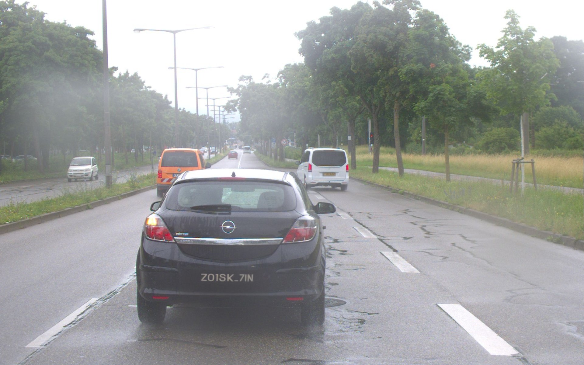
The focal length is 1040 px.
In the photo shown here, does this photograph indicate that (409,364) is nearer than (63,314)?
Yes

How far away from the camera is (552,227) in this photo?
20.8m

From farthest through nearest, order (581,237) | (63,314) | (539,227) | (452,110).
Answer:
1. (452,110)
2. (539,227)
3. (581,237)
4. (63,314)

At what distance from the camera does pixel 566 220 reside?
20904 millimetres

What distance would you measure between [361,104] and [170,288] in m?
65.2

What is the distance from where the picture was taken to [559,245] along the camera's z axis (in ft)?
61.3

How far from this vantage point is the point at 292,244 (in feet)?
27.9

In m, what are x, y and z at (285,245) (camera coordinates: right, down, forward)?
(-0.04, 0.53, 8.36)

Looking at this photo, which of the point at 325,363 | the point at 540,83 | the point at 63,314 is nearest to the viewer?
the point at 325,363

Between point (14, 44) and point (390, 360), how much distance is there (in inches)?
2830

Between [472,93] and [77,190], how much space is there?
16.5 m

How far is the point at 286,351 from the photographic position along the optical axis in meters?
8.24

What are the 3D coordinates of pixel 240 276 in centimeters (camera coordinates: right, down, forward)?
(-40, 77, 827)

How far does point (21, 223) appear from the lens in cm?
2131

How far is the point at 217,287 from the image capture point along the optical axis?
825 cm

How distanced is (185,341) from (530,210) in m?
16.7

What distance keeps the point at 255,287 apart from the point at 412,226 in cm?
1519

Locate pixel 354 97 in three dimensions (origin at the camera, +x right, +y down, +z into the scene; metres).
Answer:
(4.58, -5.76, 74.38)

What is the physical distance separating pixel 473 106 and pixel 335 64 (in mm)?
25576

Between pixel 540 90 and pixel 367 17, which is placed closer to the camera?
pixel 540 90

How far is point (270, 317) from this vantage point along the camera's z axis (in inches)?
327

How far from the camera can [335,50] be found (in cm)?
6314
